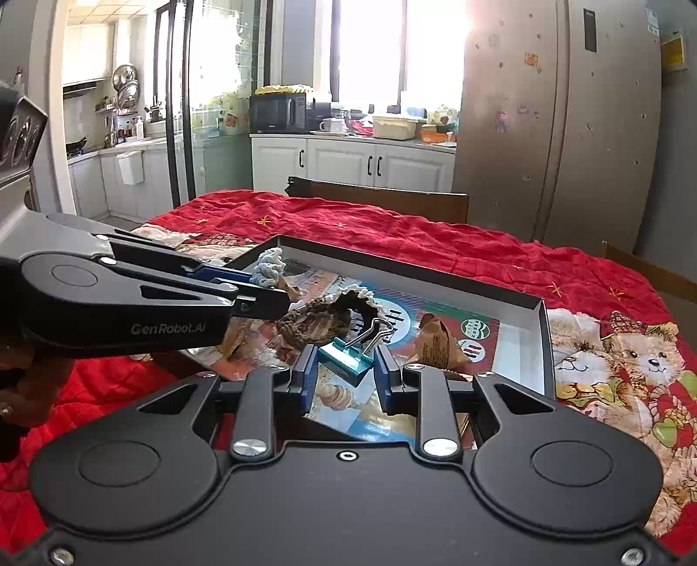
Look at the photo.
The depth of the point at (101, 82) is 2.5 meters.
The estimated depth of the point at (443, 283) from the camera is 0.3 meters.
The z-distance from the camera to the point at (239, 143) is 2.1 meters.
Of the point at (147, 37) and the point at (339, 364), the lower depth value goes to the point at (339, 364).
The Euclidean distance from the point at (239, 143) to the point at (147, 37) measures 2.4 meters.
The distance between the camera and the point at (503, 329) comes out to 0.3 meters.
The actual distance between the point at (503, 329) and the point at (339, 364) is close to 0.2 meters.
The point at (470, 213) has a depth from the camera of 1.3 meters.
